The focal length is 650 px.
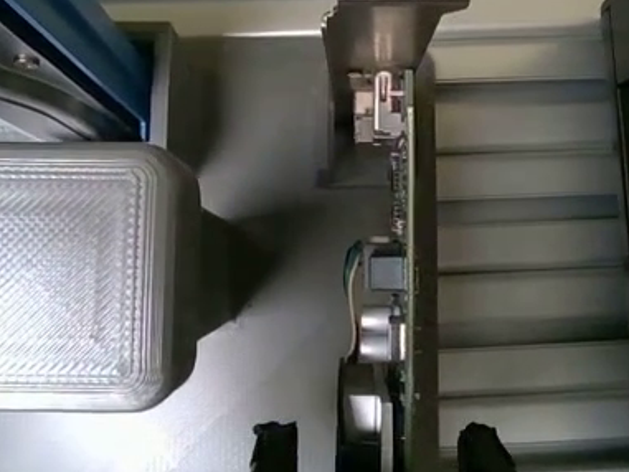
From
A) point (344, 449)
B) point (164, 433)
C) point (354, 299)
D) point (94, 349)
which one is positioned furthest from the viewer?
point (164, 433)

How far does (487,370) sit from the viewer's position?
0.213 meters

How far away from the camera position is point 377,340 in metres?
0.137

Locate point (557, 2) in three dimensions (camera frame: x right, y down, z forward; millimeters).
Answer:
(83, -80, 217)

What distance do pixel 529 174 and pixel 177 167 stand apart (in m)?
0.168

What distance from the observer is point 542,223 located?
0.703ft

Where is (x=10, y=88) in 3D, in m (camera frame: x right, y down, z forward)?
(-0.061, -0.030, 0.130)

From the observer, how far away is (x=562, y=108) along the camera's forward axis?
21.5 cm

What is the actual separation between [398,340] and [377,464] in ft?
0.081

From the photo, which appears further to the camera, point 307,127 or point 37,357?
point 307,127

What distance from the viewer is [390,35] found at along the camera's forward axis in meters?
0.107

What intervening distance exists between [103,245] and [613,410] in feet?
0.637

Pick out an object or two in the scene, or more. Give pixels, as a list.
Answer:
- gpu (403, 210)

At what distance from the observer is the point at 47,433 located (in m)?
0.206

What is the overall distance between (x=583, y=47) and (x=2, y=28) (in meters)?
0.182

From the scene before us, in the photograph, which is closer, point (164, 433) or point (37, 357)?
point (37, 357)

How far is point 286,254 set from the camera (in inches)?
8.26

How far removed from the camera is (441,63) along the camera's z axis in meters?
0.218
